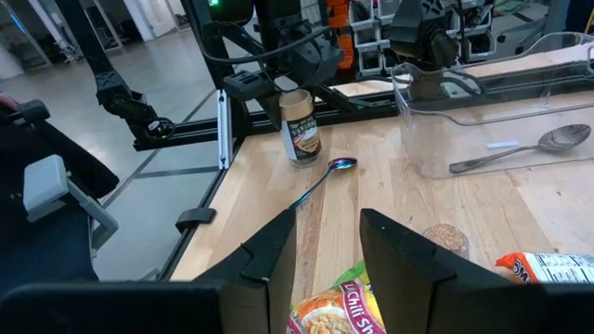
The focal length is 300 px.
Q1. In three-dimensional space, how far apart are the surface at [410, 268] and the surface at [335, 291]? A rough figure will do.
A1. Approximately 22 centimeters.

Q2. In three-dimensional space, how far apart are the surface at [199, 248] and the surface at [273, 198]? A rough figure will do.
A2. Approximately 12 centimeters.

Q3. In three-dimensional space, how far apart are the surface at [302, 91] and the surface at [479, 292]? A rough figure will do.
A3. Approximately 43 centimeters.

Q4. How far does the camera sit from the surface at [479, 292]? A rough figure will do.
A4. I'd estimate 5 centimeters.

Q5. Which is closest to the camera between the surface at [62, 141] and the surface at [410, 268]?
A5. The surface at [410, 268] sits closer.

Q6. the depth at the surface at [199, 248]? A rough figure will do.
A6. The camera is 40 centimeters from the surface at [199, 248].

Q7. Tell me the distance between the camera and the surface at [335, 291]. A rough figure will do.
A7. Approximately 27 centimeters.

